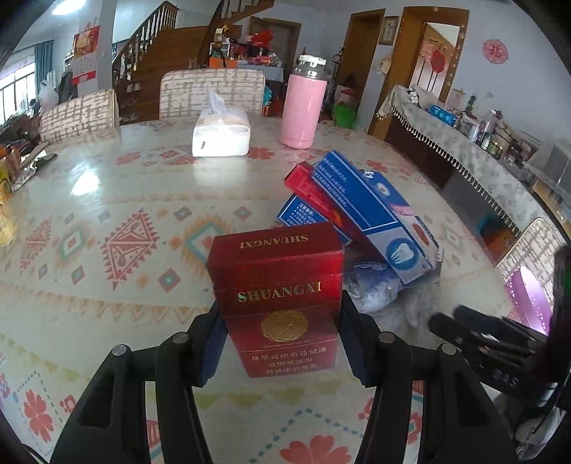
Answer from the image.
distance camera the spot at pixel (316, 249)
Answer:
89 millimetres
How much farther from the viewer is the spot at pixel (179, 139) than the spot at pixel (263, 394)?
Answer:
259 millimetres
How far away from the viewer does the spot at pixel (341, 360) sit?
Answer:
149 millimetres
